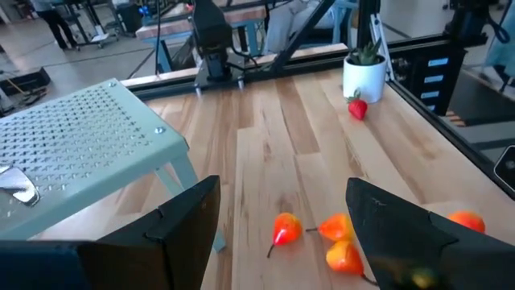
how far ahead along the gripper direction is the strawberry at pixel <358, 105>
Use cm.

34.6

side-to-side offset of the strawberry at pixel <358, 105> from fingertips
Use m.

0.159 right

